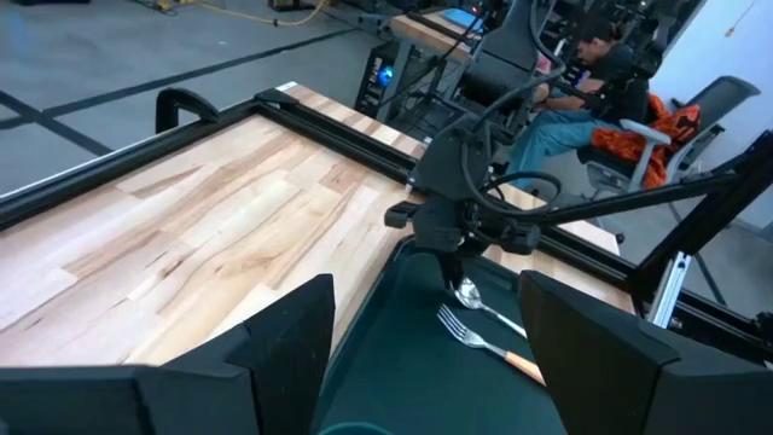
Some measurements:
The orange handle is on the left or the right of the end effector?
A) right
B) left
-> A
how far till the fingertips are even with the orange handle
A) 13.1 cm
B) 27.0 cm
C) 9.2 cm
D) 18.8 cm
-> B
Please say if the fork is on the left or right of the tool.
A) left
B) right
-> B
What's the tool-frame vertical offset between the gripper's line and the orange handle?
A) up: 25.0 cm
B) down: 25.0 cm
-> B
